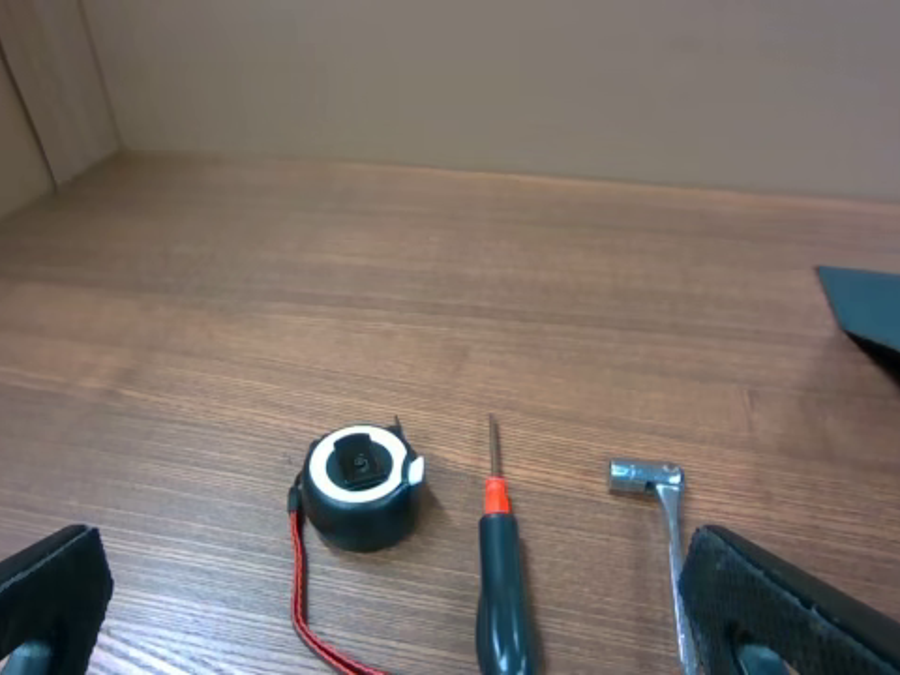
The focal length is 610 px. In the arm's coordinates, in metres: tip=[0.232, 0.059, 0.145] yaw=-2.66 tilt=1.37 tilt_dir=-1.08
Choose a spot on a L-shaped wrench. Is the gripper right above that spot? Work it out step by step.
L-shaped wrench: pixel (674, 518)
Where the gripper would land: below the image
Gap right in the image ≈ 0.119 m
Gap up in the image ≈ 0.115 m
Image right, in the arm's axes = (cos(yaw), sin(yaw)) = (cos(-2.66), sin(-2.66)) = (-0.886, -0.463)
Image up, in the arm's axes = (-sin(yaw), cos(yaw)) = (0.463, -0.886)
Move = gap right · image right + gap up · image up = 0.119 · (-0.886, -0.463) + 0.115 · (0.463, -0.886) = (-0.052, -0.157) m
New position = tip + move = (0.232, 0.059) + (-0.052, -0.157) = (0.180, -0.098) m
Length of the move = √((-0.052)² + (-0.157)²) = 0.165 m
Lined up (within 0.02 m)? 0.165 ≥ 0.02, so no
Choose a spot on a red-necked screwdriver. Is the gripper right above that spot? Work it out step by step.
Red-necked screwdriver: pixel (497, 565)
Where the gripper would land: below the image
Gap right in the image ≈ 0.034 m
Gap up in the image ≈ 0.085 m
Image right, in the arm's axes = (cos(yaw), sin(yaw)) = (cos(-2.66), sin(-2.66)) = (-0.886, -0.463)
Image up, in the arm's axes = (-sin(yaw), cos(yaw)) = (0.463, -0.886)
Move = gap right · image right + gap up · image up = 0.034 · (-0.886, -0.463) + 0.085 · (0.463, -0.886) = (0.009, -0.091) m
New position = tip + move = (0.232, 0.059) + (0.009, -0.091) = (0.241, -0.032) m
Length of the move = √(0.009² + (-0.091)²) = 0.091 m
Lined up (within 0.02 m)? 0.091 ≥ 0.02, so no
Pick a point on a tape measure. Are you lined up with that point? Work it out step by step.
Tape measure: pixel (359, 486)
Where the gripper would land: below the image
Gap right in the image ≈ -0.023 m
Gap up in the image ≈ 0.116 m
Image right, in the arm's axes = (cos(yaw), sin(yaw)) = (cos(-2.66), sin(-2.66)) = (-0.886, -0.463)
Image up, in the arm's axes = (-sin(yaw), cos(yaw)) = (0.463, -0.886)
Move = gap right · image right + gap up · image up = -0.023 · (-0.886, -0.463) + 0.116 · (0.463, -0.886) = (0.074, -0.092) m
New position = tip + move = (0.232, 0.059) + (0.074, -0.092) = (0.306, -0.033) m
Length of the move = √(0.074² + (-0.092)²) = 0.118 m
Lined up (within 0.02 m)? 0.118 ≥ 0.02, so no
